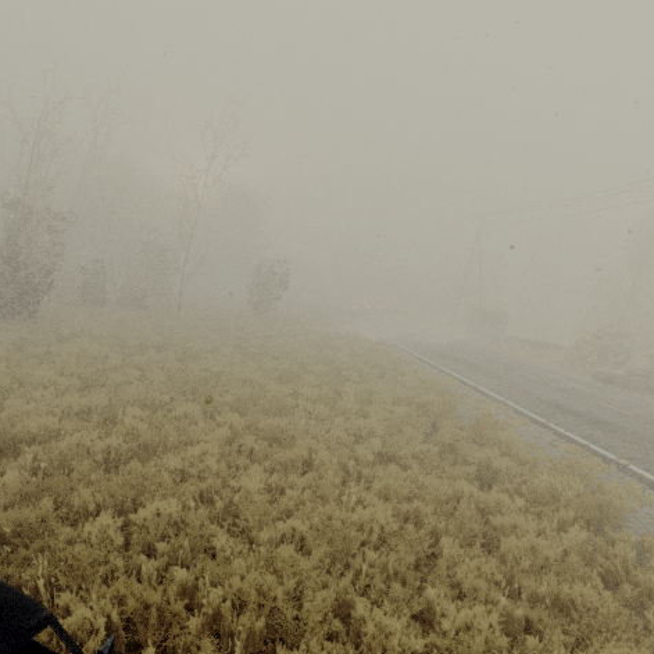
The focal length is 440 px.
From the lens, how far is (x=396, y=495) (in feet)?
24.3

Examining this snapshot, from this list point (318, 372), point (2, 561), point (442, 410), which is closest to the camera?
point (2, 561)

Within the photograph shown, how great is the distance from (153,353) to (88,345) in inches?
96.4

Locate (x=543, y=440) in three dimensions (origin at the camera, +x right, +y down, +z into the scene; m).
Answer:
(5.49, 2.91, 12.01)

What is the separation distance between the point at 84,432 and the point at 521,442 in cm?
979

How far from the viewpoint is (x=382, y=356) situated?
21.7m

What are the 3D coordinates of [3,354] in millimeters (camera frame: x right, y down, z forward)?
(-9424, 819, 12122)

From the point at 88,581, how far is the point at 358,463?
5432 millimetres

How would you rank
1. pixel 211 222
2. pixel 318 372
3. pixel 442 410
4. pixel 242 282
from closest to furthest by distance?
1. pixel 442 410
2. pixel 318 372
3. pixel 211 222
4. pixel 242 282

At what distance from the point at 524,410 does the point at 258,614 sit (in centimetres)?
1201

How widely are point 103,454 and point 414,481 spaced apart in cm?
557

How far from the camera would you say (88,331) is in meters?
19.6

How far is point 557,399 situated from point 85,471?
1514 cm

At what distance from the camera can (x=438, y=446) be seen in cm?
1071

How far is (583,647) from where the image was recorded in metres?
4.96

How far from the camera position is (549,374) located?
72.3ft

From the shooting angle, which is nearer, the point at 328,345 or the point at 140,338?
the point at 140,338

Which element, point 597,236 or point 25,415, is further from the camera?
point 597,236

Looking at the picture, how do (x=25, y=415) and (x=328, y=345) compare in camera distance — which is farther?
(x=328, y=345)

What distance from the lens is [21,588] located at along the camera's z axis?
4334 mm

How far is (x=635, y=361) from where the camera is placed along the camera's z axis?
3225 centimetres
